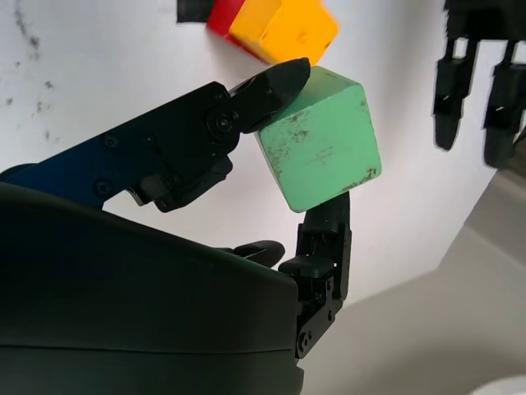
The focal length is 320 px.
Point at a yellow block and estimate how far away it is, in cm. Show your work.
Position in the image: (283, 30)
Edge pixels: (230, 32), (336, 32)
Apparent size = 336 − 230 = 106 px
Real size ≈ 7.6 cm
Depth = focal length × real size / apparent size = 320 × 7.6 / 106 = 22.9 cm
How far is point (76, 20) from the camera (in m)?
0.235
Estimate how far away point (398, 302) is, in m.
0.849
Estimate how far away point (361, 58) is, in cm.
37.0
